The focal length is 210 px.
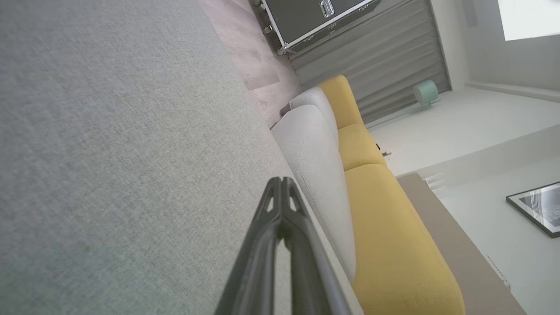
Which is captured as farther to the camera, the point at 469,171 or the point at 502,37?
the point at 502,37

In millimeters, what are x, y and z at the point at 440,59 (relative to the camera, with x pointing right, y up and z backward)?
(2357, 1573, -3030)

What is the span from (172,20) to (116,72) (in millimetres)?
135

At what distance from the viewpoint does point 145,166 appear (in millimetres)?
140

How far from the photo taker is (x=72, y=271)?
0.093m

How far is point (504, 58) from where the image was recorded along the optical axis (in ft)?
7.473

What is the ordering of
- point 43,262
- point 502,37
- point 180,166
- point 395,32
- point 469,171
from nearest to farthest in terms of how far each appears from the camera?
point 43,262, point 180,166, point 469,171, point 502,37, point 395,32

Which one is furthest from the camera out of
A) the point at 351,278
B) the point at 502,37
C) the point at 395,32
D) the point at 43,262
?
the point at 395,32

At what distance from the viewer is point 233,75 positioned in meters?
0.343

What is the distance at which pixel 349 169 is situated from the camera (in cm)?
174.3

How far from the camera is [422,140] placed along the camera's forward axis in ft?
7.350

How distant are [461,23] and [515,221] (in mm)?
2884

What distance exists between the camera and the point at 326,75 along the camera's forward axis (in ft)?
11.010

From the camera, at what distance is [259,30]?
2.167 metres

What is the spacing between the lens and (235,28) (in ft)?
5.042

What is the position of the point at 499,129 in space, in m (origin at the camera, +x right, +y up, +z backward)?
(1.915, 0.320, -1.769)

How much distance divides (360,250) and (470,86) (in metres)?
3.443

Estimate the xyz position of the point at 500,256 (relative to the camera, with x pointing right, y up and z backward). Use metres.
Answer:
(1.301, -0.532, -1.184)

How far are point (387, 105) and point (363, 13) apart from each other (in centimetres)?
144.7

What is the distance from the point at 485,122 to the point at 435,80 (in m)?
1.523

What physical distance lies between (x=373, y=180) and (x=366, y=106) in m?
2.422

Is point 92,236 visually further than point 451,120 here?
No

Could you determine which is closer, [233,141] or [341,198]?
[233,141]
